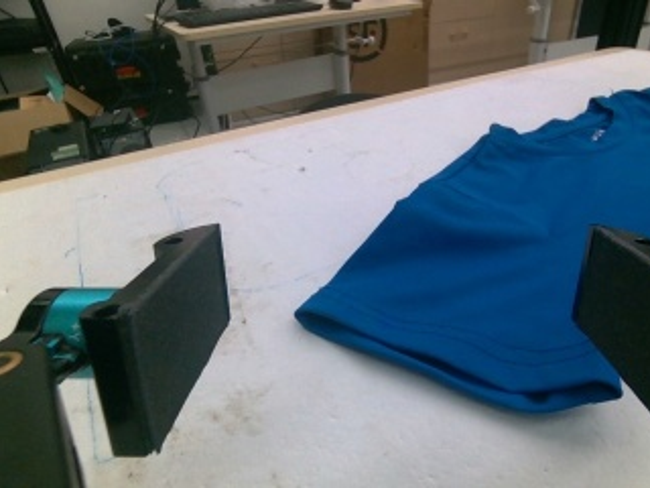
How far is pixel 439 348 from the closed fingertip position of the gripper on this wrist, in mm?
64

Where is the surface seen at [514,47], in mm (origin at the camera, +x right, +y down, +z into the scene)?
(1048, -1082, 2335)

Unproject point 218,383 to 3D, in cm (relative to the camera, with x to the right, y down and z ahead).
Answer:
(-3.9, 5.1, 16.4)

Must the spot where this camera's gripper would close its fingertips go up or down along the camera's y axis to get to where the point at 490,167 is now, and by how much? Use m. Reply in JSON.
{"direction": "up", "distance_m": 0.057}

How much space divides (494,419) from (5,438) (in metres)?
0.132

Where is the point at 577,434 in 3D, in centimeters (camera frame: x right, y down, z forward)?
(7.9, 6.0, 13.1)

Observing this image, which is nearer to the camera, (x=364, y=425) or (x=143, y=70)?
(x=364, y=425)

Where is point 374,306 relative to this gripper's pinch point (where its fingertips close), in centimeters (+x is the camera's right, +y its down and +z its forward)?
(0.2, 2.0, 7.4)

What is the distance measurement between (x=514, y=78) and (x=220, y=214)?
38.7 centimetres

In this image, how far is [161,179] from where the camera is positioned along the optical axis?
317 millimetres

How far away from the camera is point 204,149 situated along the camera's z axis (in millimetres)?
360

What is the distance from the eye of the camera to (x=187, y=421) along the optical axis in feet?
0.495

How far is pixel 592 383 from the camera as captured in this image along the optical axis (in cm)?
13.6

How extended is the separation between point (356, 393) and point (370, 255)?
76 millimetres

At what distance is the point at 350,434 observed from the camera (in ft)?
0.462

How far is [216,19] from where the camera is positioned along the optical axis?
141.1 centimetres

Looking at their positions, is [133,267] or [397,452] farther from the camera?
[133,267]

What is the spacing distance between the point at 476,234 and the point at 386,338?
0.079 m

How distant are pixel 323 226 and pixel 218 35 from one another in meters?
1.318

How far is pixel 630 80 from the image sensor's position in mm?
453

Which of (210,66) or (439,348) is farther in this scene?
(210,66)

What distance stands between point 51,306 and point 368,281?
138mm

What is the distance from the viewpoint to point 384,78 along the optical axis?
2156mm

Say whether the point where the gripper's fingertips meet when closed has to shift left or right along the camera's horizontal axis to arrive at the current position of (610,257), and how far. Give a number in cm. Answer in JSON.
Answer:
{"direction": "right", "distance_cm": 4.0}

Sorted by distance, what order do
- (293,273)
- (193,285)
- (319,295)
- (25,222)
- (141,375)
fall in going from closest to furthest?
(141,375) → (193,285) → (319,295) → (293,273) → (25,222)

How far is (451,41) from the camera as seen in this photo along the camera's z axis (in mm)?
2199

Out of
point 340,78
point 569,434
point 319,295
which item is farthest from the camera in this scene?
point 340,78
